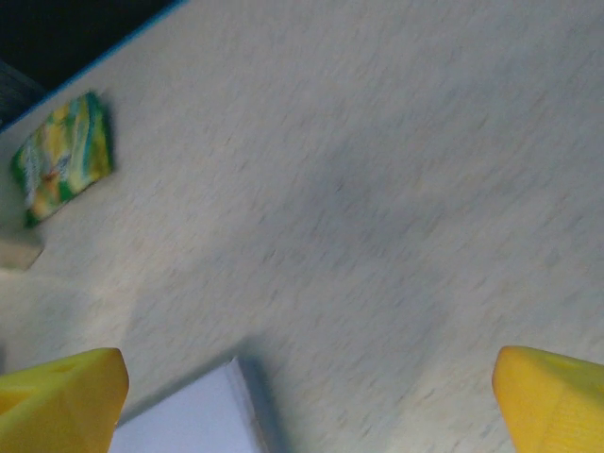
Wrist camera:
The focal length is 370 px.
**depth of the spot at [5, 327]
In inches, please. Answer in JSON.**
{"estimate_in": 17.1}

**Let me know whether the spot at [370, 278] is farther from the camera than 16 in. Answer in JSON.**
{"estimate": false}

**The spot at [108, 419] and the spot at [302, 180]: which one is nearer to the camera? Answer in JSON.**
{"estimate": "spot at [108, 419]"}

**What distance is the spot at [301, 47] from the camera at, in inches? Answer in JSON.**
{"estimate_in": 14.3}

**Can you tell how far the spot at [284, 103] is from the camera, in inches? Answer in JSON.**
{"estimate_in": 13.8}

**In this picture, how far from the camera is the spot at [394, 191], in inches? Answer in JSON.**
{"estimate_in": 10.9}

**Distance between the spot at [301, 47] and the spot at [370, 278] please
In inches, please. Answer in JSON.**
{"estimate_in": 9.5}

